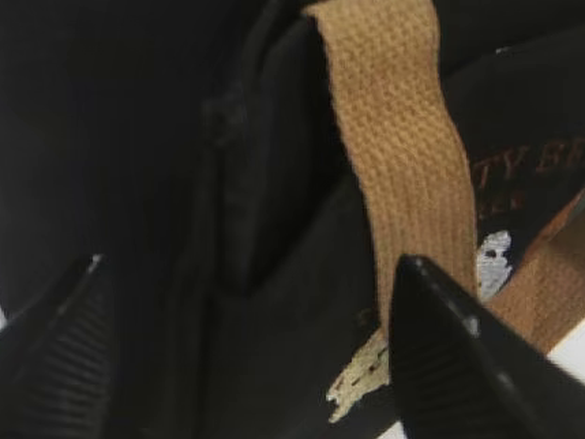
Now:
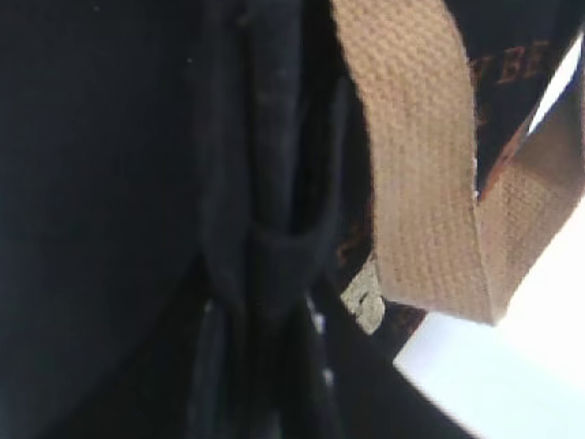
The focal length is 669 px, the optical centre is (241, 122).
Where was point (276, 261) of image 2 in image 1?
moved
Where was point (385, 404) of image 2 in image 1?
on the gripper
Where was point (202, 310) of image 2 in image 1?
on the gripper
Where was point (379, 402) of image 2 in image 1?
on the gripper
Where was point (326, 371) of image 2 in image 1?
on the gripper
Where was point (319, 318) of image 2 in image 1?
on the gripper
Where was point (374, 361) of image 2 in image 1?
on the gripper
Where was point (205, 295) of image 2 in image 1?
on the gripper
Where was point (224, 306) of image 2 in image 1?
on the gripper
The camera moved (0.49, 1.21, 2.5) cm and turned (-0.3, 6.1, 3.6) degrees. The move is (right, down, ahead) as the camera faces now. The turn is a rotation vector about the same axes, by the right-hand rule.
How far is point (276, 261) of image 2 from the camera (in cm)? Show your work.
Match in image 1: it moved, so can't triangulate
Depth by eye ~ 9.3 cm
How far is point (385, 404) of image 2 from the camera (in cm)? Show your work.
Match in image 1: it moves with the camera, so can't triangulate
Depth by eye ~ 7.4 cm
